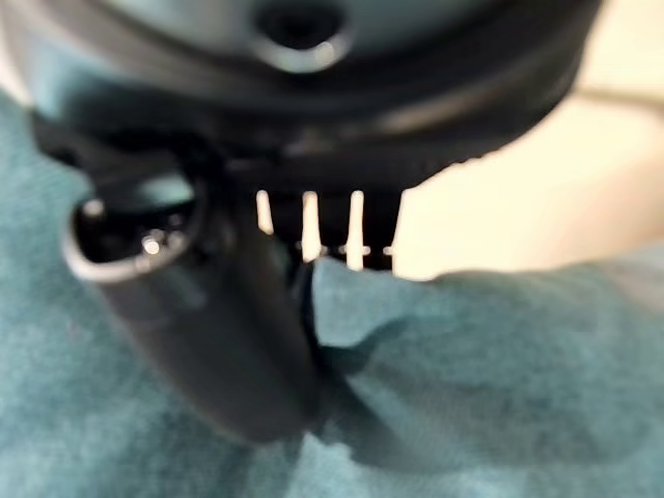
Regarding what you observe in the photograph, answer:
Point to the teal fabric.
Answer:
(477,354)

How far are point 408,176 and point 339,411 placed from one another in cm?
7.6

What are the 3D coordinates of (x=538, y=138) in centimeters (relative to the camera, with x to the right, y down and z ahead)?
(21.1, -12.3, 31.7)

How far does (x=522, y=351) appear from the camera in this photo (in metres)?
0.103

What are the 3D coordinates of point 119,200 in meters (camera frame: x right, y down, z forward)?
(-0.043, -0.012, 0.064)

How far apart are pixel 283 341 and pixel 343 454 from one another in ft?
0.152

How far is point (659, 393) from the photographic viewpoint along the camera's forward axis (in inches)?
3.55

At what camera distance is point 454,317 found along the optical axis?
0.104 metres

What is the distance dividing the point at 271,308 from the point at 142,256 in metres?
0.033

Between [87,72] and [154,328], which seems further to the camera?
[154,328]

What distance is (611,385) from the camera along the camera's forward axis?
3.91 inches

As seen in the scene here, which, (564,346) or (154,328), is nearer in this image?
(154,328)

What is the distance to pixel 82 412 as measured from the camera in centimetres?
8.6

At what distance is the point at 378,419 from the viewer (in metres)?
0.102

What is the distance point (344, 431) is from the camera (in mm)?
102

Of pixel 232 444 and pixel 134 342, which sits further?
pixel 232 444

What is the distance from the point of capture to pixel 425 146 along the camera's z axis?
0.060m

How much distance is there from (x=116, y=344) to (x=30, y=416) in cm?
2.6
